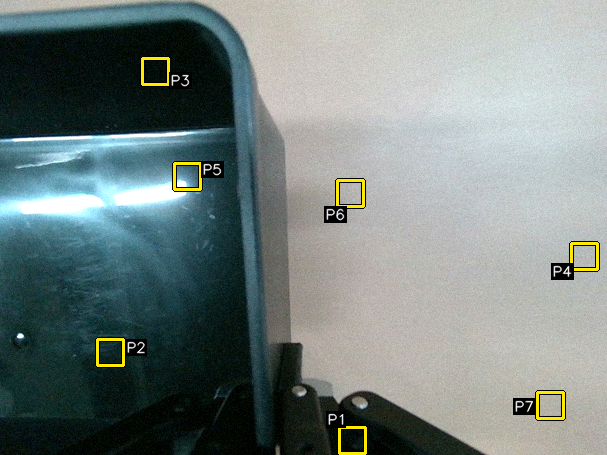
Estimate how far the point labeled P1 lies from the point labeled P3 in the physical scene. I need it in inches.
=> Estimated: 5.0 inches.
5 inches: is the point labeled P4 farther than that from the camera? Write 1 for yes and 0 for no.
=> 1
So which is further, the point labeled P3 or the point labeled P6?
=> The more distant is the point labeled P6.
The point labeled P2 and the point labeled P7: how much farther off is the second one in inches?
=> It's 1.9 inches deeper.
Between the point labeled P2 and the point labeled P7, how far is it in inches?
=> Close to 13.2 inches.
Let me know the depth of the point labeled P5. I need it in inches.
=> It's about 8.6 inches away.
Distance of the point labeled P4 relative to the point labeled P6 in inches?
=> approx 7.2 inches
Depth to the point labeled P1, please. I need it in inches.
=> Somewhere near 4.2 inches.
